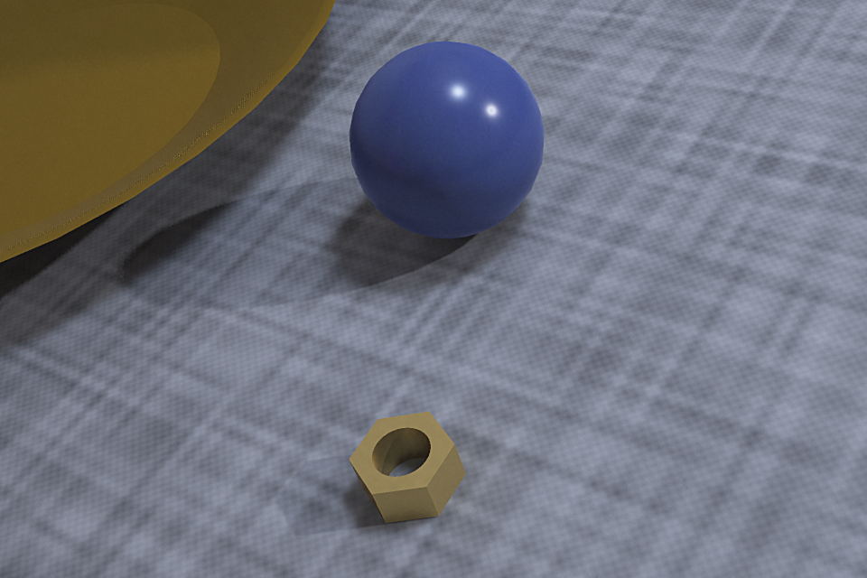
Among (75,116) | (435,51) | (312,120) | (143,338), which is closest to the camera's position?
(435,51)

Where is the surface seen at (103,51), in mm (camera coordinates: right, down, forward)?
(-98, -71, 338)

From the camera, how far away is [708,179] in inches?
9.23

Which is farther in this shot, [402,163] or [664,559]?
[402,163]

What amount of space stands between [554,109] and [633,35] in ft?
0.11

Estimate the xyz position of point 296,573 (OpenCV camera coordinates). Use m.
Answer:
(-0.023, 0.047, 0.189)

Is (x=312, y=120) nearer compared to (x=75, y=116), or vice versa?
(x=312, y=120)

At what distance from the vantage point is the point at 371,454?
0.19 meters

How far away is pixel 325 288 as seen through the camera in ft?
0.79

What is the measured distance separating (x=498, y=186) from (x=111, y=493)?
93 mm

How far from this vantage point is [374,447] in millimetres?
193

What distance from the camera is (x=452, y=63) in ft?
0.71

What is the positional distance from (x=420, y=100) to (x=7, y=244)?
0.370ft

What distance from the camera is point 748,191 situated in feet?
0.75

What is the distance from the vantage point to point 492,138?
0.704 ft

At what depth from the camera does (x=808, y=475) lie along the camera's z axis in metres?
0.18

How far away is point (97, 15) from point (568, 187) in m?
0.19
